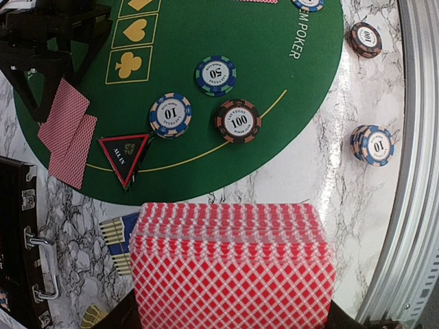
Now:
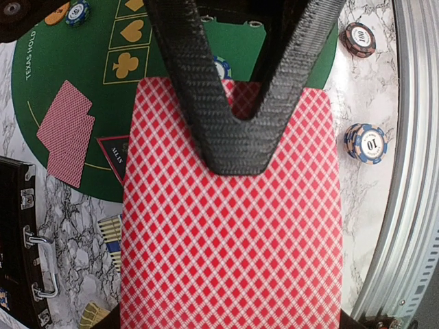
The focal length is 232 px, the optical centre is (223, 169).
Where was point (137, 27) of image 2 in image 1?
[140, 27]
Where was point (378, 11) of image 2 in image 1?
[383, 11]
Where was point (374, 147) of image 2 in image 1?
[381, 148]
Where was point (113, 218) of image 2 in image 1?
[115, 221]
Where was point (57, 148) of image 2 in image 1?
[58, 148]
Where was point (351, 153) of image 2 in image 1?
[357, 155]
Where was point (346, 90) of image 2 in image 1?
[352, 90]
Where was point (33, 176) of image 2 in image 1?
[35, 177]
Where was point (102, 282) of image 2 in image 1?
[103, 284]
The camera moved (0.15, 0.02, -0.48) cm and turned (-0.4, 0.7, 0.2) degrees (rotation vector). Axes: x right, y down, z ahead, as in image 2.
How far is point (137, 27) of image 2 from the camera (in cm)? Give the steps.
Match in image 1: (140, 27)
Lens distortion: too large to triangulate
Depth by eye ≈ 22.6 cm
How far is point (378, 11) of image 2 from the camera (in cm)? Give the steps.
Match in image 1: (383, 11)
Lens distortion: too large to triangulate
Depth by eye ≈ 20.7 cm
